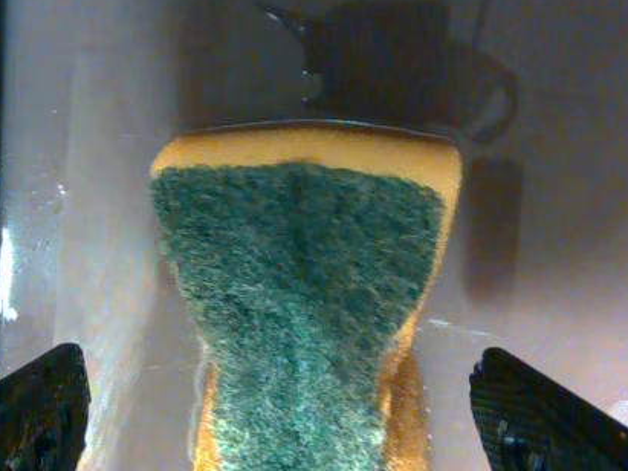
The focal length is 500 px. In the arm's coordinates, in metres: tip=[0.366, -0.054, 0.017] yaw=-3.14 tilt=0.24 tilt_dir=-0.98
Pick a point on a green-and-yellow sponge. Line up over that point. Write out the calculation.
Green-and-yellow sponge: pixel (300, 280)
Spot straight below the gripper: (275, 372)
Error right in the picture ≈ 0.005 m
Error up in the picture ≈ 0.021 m
Picture right, in the arm's axes = (cos(yaw), sin(yaw)) = (cos(-3.14), sin(-3.14)) = (-1.000, -0.002)
Picture up, in the arm's axes = (-sin(yaw), cos(yaw)) = (0.002, -1.000)
Move = error right * picture right + error up * picture up = 0.005 * (-1.000, -0.002) + 0.021 * (0.002, -1.000) = (-0.005, -0.021) m
Goal = tip + move = (0.366, -0.054) + (-0.005, -0.021) = (0.361, -0.075) m
Length of the move = sqrt((-0.005)^2 + (-0.021)^2) = 0.022 m
Lined up before the move (within 0.02 m)? 0.022 >= 0.02, so no
